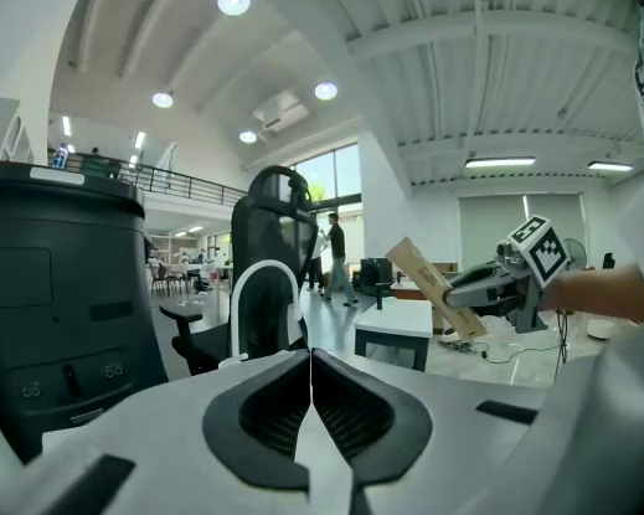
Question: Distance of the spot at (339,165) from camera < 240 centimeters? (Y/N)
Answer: N

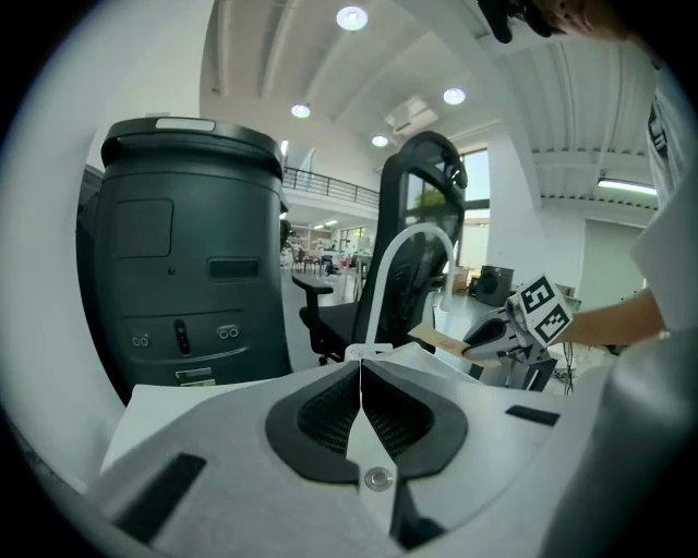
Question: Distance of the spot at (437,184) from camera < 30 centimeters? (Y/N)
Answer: N

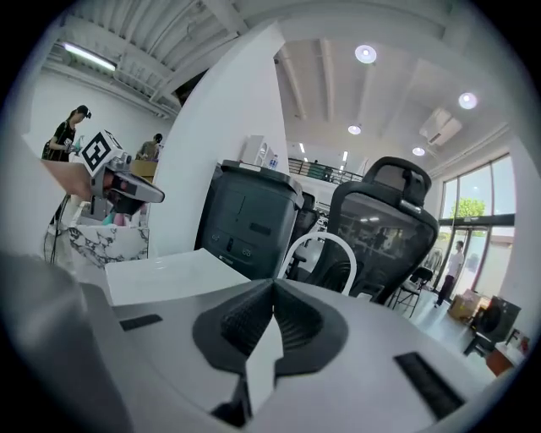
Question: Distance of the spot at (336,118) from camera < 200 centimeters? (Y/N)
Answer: N

